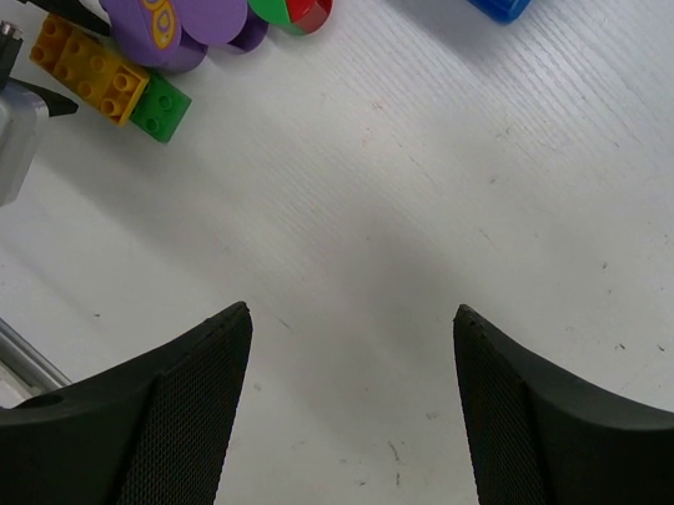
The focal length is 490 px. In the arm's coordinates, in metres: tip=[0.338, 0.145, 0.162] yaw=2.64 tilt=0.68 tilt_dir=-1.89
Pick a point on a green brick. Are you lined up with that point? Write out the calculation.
Green brick: pixel (161, 109)
Where the gripper would land if lowered vertically: (397, 234)
Error right in the image: about -0.138 m
Error up in the image: about 0.073 m
Image right, in the arm's axes = (cos(yaw), sin(yaw)) = (cos(2.64), sin(2.64)) = (-0.877, 0.481)
Image up, in the arm's axes = (-sin(yaw), cos(yaw)) = (-0.481, -0.877)
Move = error right * image right + error up * image up = -0.138 * (-0.877, 0.481) + 0.073 * (-0.481, -0.877) = (0.086, -0.130) m
New position = tip + move = (0.338, 0.145) + (0.086, -0.130) = (0.424, 0.015) m
Distance to move = sqrt(0.086^2 + (-0.130)^2) = 0.156 m
Lined up (within 0.02 m)? 0.156 >= 0.02, so no
